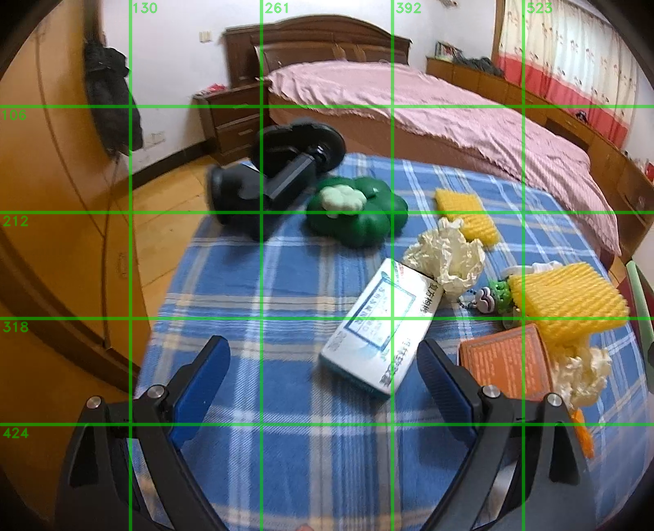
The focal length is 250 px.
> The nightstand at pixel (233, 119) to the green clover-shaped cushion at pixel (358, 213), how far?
153.7 cm
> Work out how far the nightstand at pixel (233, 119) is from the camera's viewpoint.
129.6 cm
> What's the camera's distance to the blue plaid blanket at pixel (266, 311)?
18.2 cm
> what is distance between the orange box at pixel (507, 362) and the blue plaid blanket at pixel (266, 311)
16.1 cm
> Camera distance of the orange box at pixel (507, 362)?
9.5 cm
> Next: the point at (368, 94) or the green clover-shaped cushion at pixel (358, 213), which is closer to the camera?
the green clover-shaped cushion at pixel (358, 213)
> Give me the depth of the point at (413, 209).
25.5 cm
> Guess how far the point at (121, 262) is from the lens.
66.3 cm
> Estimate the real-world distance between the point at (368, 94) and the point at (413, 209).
106.0 cm
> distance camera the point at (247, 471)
10.8 cm
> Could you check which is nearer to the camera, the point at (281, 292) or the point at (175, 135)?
the point at (281, 292)
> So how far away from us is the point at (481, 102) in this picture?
114.3 cm
